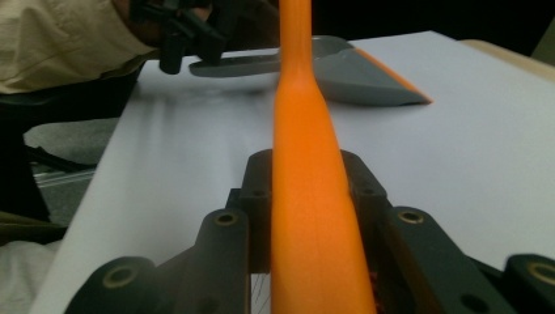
What depth would a depth sensor at the camera report for the spot at pixel (160, 166)? (in centimeters)
The image puts the spot at pixel (160, 166) at a depth of 24.1 centimeters.
What depth would a depth sensor at the camera report for the handle at (308, 196)? (in centimeters)
The image puts the handle at (308, 196) at a depth of 7.7 centimeters.
What depth would a depth sensor at the camera report for the spot at pixel (337, 196)? (in centimeters)
The image puts the spot at pixel (337, 196) at a depth of 7.6 centimeters.
What depth would a depth sensor at the camera report for the spot at pixel (467, 156)? (in centimeters)
The image puts the spot at pixel (467, 156) at a depth of 23.4 centimeters.
What depth would a depth sensor at the camera report for the spot at pixel (25, 34)? (in centimeters)
The image puts the spot at pixel (25, 34) at a depth of 28.7 centimeters.
What depth would a depth sensor at the camera report for the spot at pixel (505, 165)? (in centimeters)
The image puts the spot at pixel (505, 165) at a depth of 22.3 centimeters.
